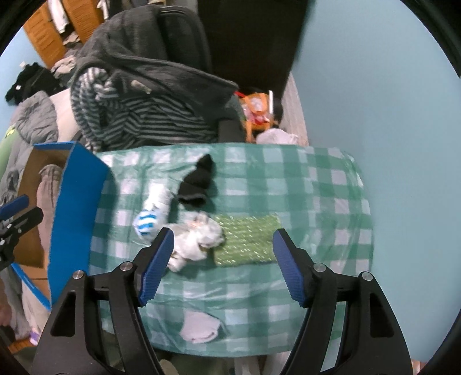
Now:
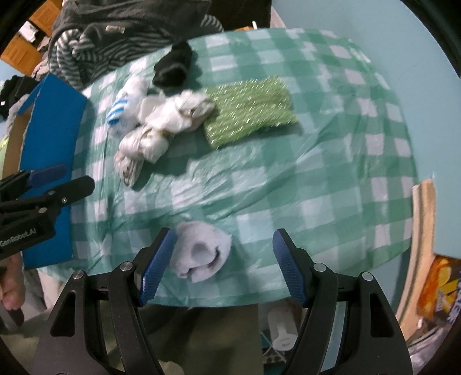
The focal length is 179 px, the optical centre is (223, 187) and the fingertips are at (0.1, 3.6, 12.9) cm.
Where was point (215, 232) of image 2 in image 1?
[210, 317]
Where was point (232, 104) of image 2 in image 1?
[237, 237]
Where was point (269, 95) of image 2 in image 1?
[265, 235]
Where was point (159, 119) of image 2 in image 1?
[184, 248]
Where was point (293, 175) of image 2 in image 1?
[267, 291]
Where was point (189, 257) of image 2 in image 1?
[192, 330]
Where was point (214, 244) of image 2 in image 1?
[208, 324]
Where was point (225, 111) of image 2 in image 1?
[230, 243]
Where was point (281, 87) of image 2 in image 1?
[275, 228]
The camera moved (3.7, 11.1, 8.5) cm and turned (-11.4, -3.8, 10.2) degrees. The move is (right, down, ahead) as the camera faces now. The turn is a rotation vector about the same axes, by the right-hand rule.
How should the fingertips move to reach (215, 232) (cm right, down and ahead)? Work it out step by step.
In image 1: (210, 317)
Lens distortion: too large to triangulate
Depth by eye ≈ 15.9 cm
Right of the camera = (x − centre x) × depth ÷ focal length = (215 − 223) × 15.9 ÷ 179 = -0.7 cm
Down from the camera = (y − centre y) × depth ÷ focal length = (232 − 187) × 15.9 ÷ 179 = 4.0 cm
From the fingertips = (right, down, depth) − fingertips = (-0.7, 4.0, 15.9) − (0.1, 3.6, 12.9) = (-0.8, 0.4, 3.0) cm
Between the fingers? no
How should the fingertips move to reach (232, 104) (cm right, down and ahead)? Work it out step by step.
In image 1: (237, 237)
Lens distortion: too large to triangulate
Depth by eye ≈ 18.5 cm
Right of the camera ≈ 1.1 cm
Down from the camera ≈ -9.3 cm
From the fingertips = (right, down, depth) − fingertips = (1.1, -9.3, 18.5) − (0.1, 3.6, 12.9) = (1.0, -12.9, 5.6) cm
Between the fingers? no
